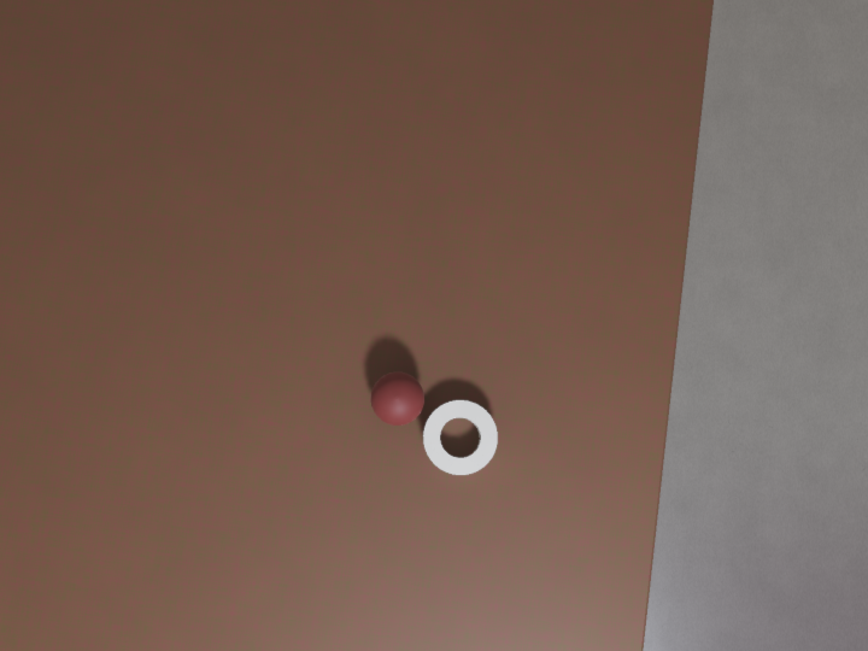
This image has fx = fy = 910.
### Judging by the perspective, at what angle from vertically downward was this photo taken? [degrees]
7

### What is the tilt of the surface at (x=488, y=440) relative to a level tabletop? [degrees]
0

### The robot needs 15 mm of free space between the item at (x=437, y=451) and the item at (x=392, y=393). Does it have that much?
No.

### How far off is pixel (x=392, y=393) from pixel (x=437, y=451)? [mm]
60

